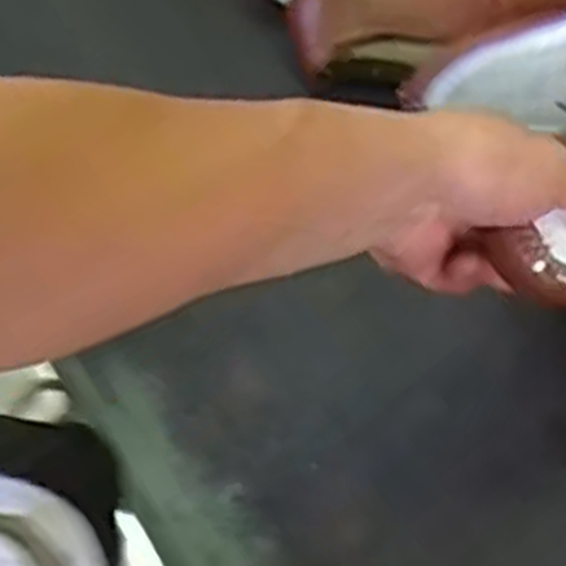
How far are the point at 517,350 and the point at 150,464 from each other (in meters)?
0.215

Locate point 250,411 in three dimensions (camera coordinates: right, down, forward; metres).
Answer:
(-0.017, 0.067, 0.539)

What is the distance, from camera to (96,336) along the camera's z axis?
14.12 inches

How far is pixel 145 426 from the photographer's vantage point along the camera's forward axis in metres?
0.535

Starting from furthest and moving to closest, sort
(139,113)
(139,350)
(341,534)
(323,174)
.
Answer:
(139,350), (341,534), (323,174), (139,113)

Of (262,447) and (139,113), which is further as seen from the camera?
(262,447)

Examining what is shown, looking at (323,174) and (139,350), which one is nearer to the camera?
(323,174)

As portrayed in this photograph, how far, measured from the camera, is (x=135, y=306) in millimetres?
359

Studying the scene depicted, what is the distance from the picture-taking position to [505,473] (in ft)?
1.720

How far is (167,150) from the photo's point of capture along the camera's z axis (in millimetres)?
343

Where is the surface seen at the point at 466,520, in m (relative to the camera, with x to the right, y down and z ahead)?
(0.090, 0.117, 0.500)

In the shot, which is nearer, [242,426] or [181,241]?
[181,241]

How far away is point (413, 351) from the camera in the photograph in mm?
581

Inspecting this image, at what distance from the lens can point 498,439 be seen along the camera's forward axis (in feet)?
1.765

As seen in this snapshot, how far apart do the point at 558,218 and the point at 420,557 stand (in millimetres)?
172

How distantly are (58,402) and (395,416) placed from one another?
0.173 meters

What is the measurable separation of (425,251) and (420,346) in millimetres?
149

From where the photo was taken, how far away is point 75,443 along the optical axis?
42.9 cm

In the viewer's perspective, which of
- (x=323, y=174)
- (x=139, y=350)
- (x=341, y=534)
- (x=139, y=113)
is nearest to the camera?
(x=139, y=113)

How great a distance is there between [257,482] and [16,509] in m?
0.178

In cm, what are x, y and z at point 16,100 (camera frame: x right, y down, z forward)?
(-7.8, -5.4, 31.8)

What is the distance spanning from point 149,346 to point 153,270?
0.235 metres

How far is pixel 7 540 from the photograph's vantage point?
0.346 metres
